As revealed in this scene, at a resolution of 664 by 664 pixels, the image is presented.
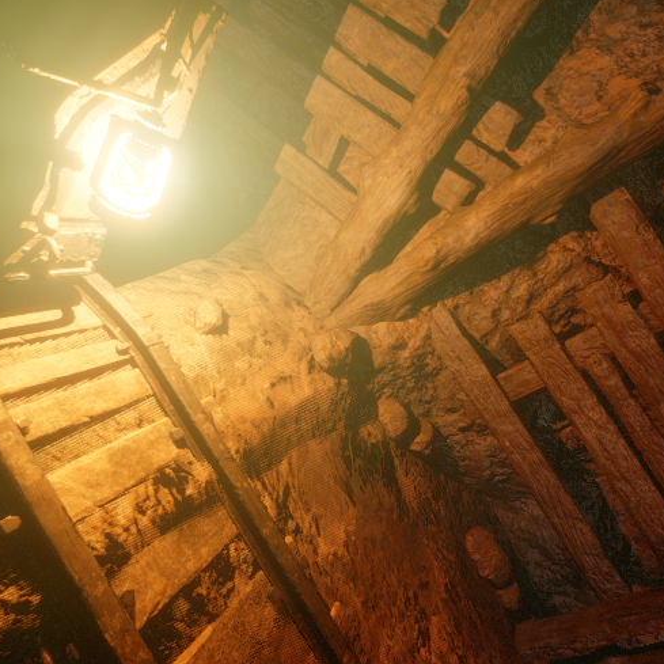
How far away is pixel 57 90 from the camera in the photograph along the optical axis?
1.46 metres

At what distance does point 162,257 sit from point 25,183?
1707 millimetres

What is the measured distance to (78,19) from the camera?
1.38 meters

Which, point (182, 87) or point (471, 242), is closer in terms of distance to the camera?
point (182, 87)

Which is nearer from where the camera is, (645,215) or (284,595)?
(284,595)

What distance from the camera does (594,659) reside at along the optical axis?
10.8 ft

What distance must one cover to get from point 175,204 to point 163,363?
2462 millimetres

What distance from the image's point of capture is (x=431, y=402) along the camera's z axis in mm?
3724

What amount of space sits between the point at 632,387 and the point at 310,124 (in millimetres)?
3431

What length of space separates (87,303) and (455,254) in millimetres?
2150

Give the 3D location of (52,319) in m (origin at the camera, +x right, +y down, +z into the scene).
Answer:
(-1.23, -0.05, 1.97)

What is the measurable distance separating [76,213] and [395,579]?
261cm

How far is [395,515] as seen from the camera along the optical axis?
9.96 ft

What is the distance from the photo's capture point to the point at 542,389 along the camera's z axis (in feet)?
10.4

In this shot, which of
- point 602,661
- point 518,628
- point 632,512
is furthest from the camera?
point 518,628

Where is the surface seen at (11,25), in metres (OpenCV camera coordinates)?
(-0.89, -0.86, 1.26)

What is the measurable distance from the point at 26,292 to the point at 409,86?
8.77 feet

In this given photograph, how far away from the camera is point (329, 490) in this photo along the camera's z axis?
2669 millimetres

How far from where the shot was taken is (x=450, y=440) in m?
3.89

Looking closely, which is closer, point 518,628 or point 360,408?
point 360,408

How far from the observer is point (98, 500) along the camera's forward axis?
1.64 m

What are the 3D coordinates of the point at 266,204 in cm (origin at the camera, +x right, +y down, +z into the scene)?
(-59, -117, 405)

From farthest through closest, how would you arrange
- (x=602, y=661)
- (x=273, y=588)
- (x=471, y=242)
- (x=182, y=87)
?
(x=602, y=661)
(x=471, y=242)
(x=273, y=588)
(x=182, y=87)
